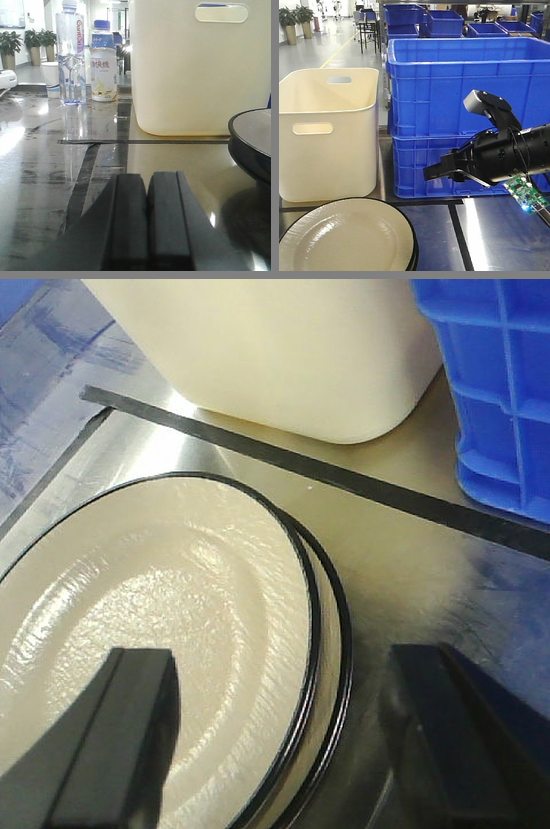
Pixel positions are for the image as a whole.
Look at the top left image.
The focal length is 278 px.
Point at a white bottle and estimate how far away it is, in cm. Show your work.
Pixel: (104, 62)
Edge pixels: (102, 31), (104, 101)
Size in pixels = sqrt((104 - 102)**2 + (101 - 31)**2) = 70 px
Real size ~ 16.0 cm
Distance from the camera = focal length * real size / size in pixels = 278 * 16.0 / 70 = 63.5 cm
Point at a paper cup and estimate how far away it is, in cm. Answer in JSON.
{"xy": [50, 79], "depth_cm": 68.4}
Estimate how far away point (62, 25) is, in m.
0.587
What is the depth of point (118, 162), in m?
0.366
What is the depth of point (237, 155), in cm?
27.4
